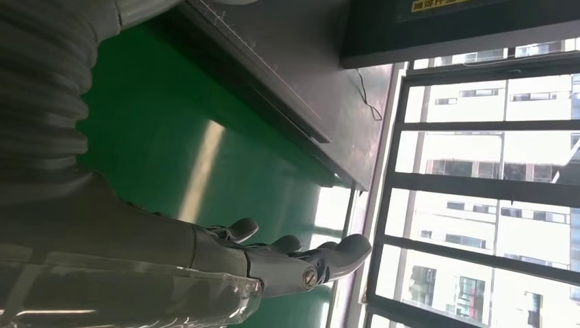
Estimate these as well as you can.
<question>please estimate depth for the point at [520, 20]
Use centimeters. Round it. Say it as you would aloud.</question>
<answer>forty centimetres</answer>
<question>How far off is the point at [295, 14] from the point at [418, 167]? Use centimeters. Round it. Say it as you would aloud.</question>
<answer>two hundred ninety-three centimetres</answer>
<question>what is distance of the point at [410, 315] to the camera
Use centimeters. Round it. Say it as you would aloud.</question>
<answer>two hundred sixty-six centimetres</answer>
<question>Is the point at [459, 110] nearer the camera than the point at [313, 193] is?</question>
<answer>no</answer>
